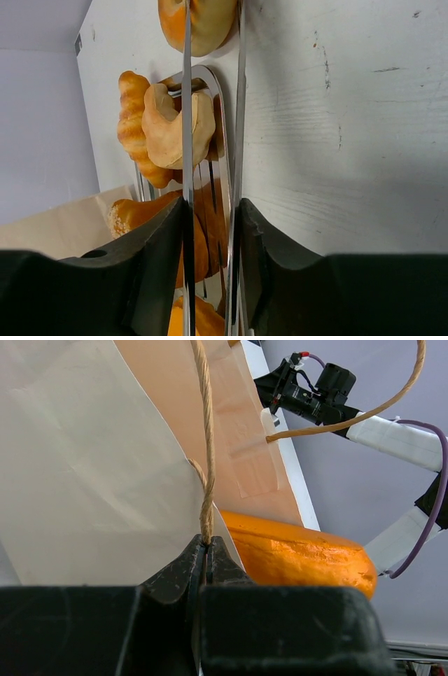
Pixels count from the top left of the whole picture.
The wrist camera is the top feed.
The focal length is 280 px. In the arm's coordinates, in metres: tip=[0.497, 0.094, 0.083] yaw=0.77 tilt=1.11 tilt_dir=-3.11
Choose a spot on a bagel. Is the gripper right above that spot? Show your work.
Bagel: at (203, 21)
Spot straight below the gripper: (292, 184)
Gap right in the picture ≈ -0.055 m
Gap up in the picture ≈ 0.106 m
Picture right, in the arm's axes = (cos(yaw), sin(yaw)) = (cos(0.77), sin(0.77)) = (0.718, 0.696)
Picture up, in the arm's axes = (-sin(yaw), cos(yaw)) = (-0.696, 0.718)
Move = gap right × picture right + gap up × picture up = -0.055 × (0.718, 0.696) + 0.106 × (-0.696, 0.718) = (-0.113, 0.038) m
Target = tip + move = (0.497, 0.094) + (-0.113, 0.038) = (0.384, 0.132) m
Distance to move = √((-0.113)² + 0.038²) = 0.119 m
Lined up (within 0.02 m)? 0.119 ≥ 0.02, so no
